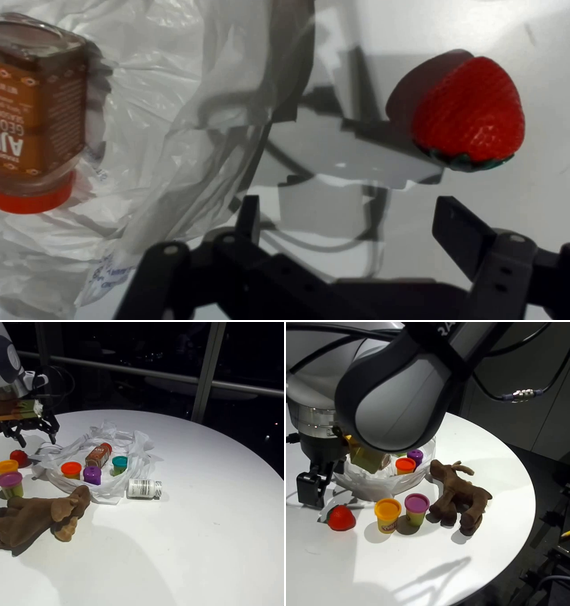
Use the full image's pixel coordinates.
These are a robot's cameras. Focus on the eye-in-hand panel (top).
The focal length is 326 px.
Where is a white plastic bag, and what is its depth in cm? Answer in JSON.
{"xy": [231, 66], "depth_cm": 13.6}
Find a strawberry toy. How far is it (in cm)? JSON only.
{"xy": [474, 111], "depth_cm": 13.5}
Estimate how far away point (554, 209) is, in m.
0.19
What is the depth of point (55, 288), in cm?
19.6
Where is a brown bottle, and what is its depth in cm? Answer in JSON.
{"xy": [42, 106], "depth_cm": 16.5}
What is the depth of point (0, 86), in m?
0.16
